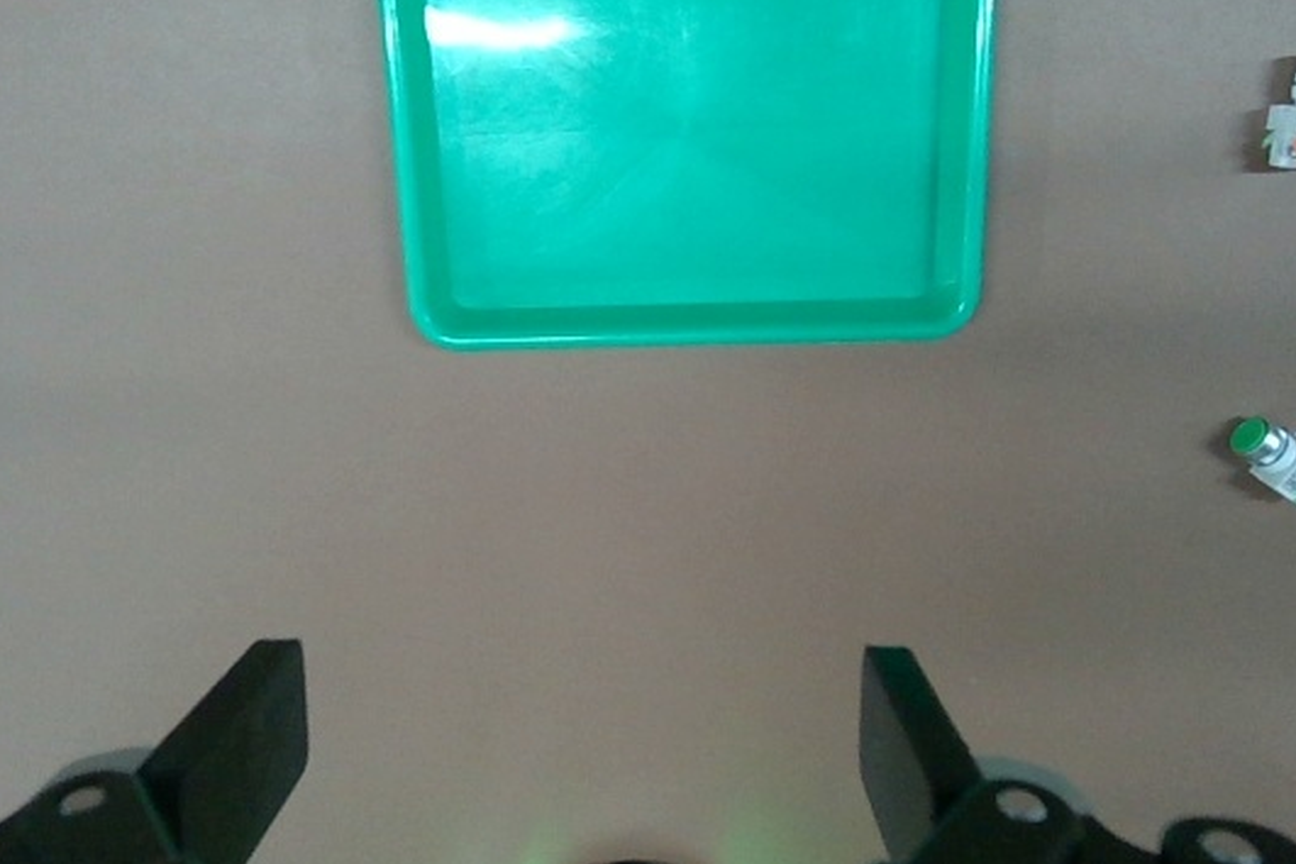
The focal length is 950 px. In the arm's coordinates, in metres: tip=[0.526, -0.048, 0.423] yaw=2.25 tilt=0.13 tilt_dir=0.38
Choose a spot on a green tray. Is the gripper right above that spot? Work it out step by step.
Green tray: pixel (687, 328)
Where the gripper would land: (654, 299)
Gap right in the picture ≈ 0.019 m
Gap up in the picture ≈ -0.016 m
Picture right, in the arm's axes = (cos(yaw), sin(yaw)) = (cos(2.25), sin(2.25)) = (-0.628, 0.778)
Picture up, in the arm's axes = (-sin(yaw), cos(yaw)) = (-0.778, -0.628)
Move = gap right × picture right + gap up × picture up = 0.019 × (-0.628, 0.778) + (-0.016) × (-0.778, -0.628) = (0.001, 0.025) m
Target = tip + move = (0.526, -0.048) + (0.001, 0.025) = (0.527, -0.023) m
Distance to move = √(0.001² + 0.025²) = 0.025 m
Lined up (within 0.02 m)? 0.025 ≥ 0.02, so no
